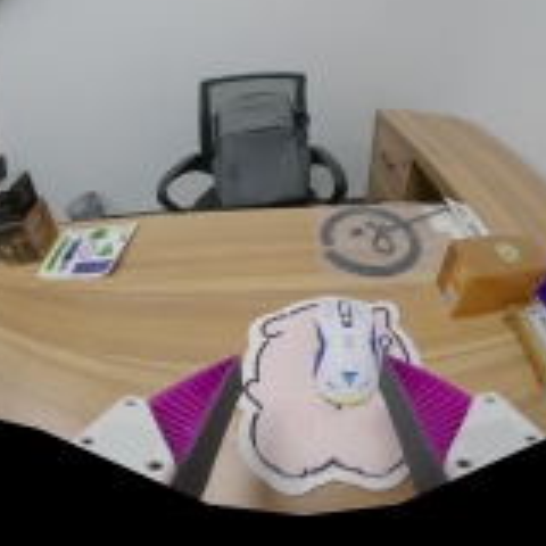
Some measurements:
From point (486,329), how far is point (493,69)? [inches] 47in
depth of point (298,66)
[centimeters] 124cm
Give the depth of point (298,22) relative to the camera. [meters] 1.07m
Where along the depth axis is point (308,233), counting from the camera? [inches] 18in
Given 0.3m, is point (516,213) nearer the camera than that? Nope
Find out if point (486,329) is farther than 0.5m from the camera Nope
